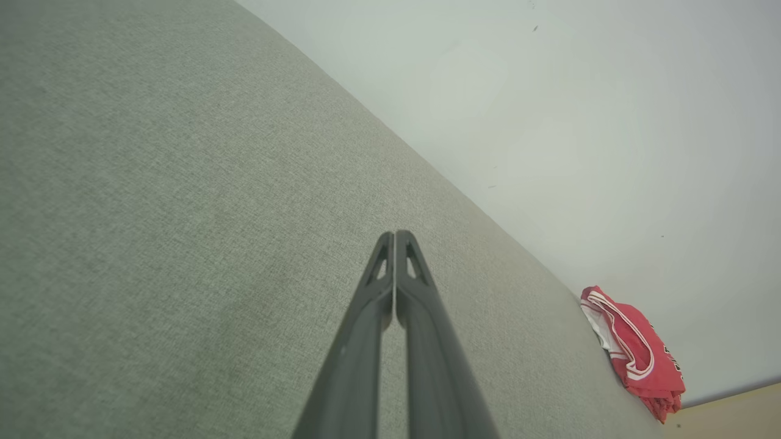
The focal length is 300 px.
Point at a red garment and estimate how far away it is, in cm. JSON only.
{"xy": [647, 367], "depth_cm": 46.5}
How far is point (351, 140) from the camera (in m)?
0.33
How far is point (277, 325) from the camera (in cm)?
17.1
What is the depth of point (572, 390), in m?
0.34
